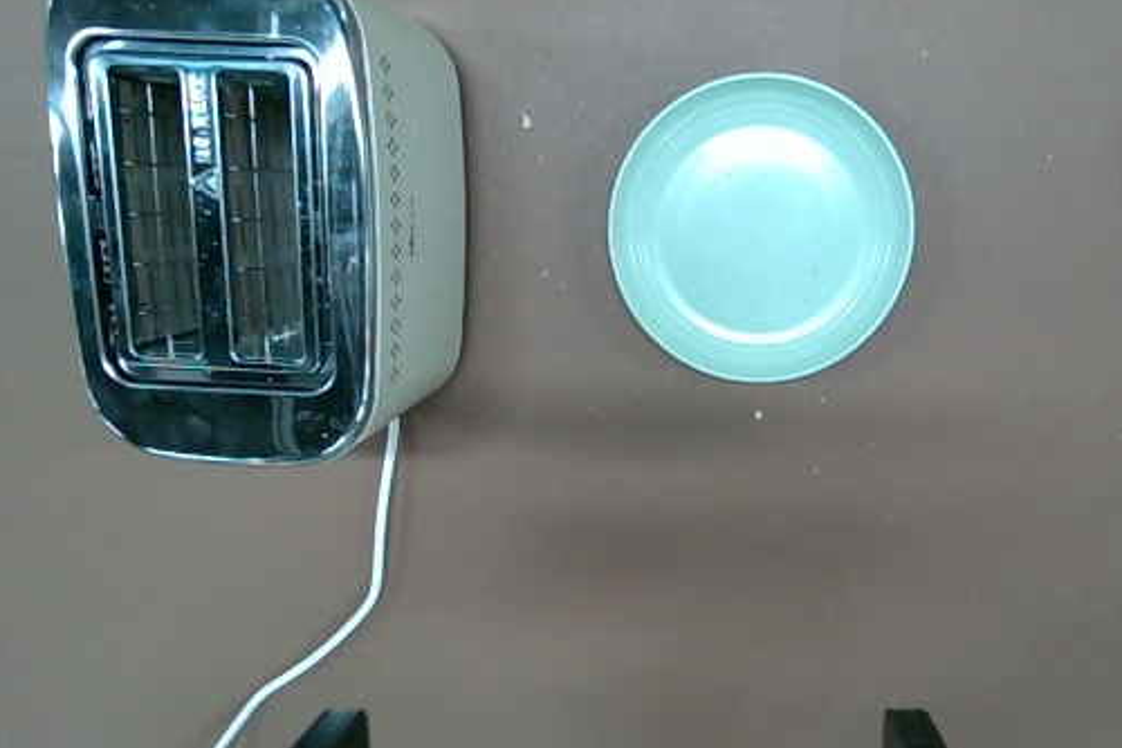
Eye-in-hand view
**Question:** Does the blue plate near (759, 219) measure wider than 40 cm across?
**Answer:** no

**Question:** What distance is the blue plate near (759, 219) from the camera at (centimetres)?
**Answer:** around 58.1 cm

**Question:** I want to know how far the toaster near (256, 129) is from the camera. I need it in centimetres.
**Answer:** around 43.6 cm

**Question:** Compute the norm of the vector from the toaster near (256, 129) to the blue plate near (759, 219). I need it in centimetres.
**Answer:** around 30.3 cm

